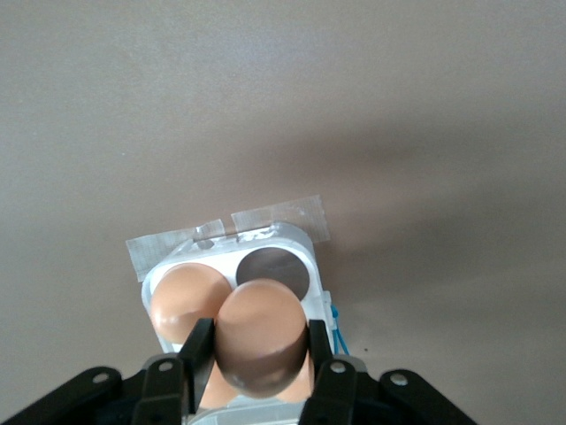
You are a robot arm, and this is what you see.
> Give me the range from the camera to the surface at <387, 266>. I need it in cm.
22.1 centimeters
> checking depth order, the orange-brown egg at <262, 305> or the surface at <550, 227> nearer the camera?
The orange-brown egg at <262, 305>
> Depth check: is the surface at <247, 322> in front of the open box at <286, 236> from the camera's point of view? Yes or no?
Yes
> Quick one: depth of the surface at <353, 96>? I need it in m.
0.192 meters
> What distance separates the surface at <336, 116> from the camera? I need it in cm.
19.6 centimeters
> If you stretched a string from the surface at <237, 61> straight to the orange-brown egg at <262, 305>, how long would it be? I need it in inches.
5.2 inches
